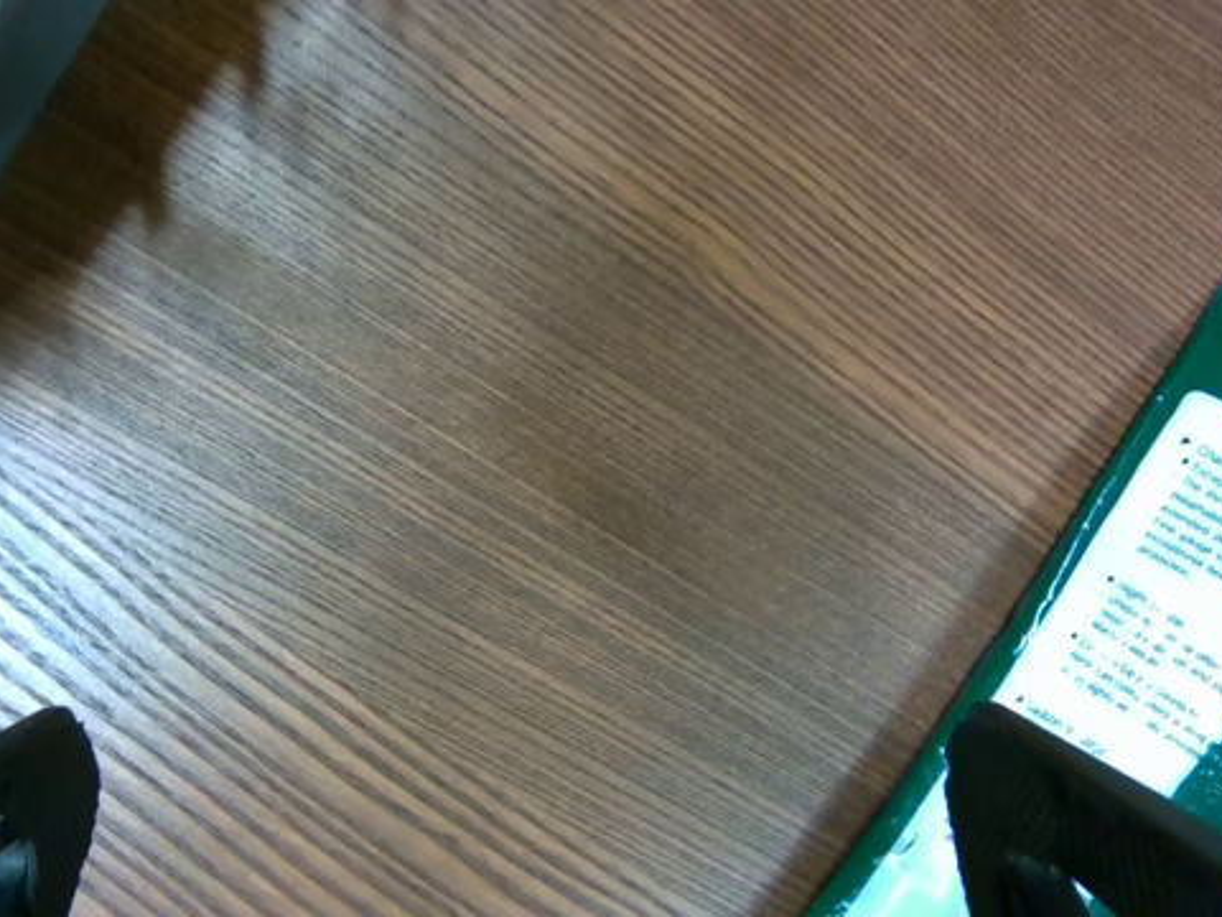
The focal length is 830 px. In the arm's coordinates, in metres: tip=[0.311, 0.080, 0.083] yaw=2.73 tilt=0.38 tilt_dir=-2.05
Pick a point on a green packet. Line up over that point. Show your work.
Green packet: at (1162, 653)
Spot straight below the gripper: (511, 577)
Gap right in the image ≈ 0.145 m
Gap up in the image ≈ -0.014 m
Image right, in the arm's axes = (cos(yaw), sin(yaw)) = (cos(2.73), sin(2.73)) = (-0.916, 0.400)
Image up, in the arm's axes = (-sin(yaw), cos(yaw)) = (-0.400, -0.916)
Move = gap right × image right + gap up × image up = 0.145 × (-0.916, 0.400) + (-0.014) × (-0.400, -0.916) = (-0.127, 0.071) m
Target = tip + move = (0.311, 0.080) + (-0.127, 0.071) = (0.184, 0.151) m
Distance to move = √((-0.127)² + 0.071²) = 0.145 m
Lined up already (within 0.02 m)? 0.145 ≥ 0.02, so no
